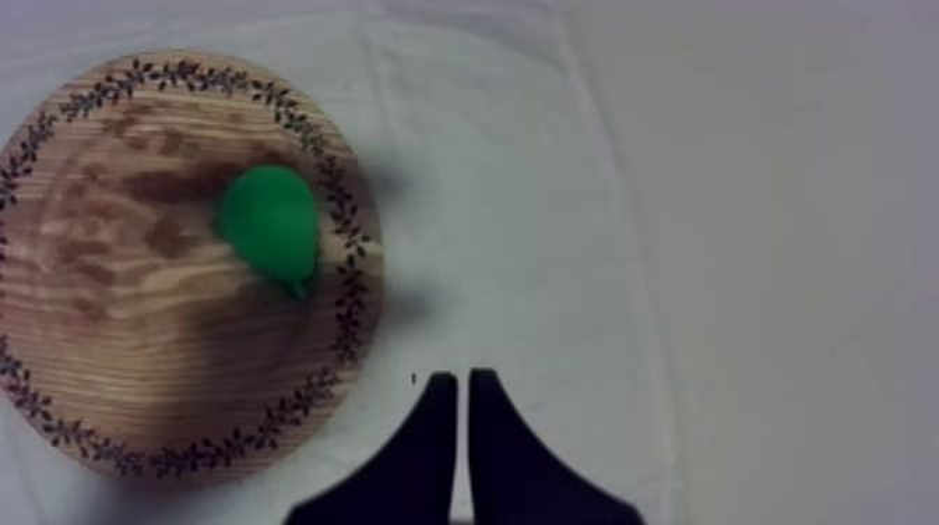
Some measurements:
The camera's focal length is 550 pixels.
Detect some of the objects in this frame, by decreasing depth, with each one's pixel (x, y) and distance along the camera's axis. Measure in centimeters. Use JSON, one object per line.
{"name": "white cloth", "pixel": [512, 249], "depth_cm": 44.0}
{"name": "green balloon", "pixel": [268, 214], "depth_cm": 30.8}
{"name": "round wooden board", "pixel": [134, 341], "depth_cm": 30.4}

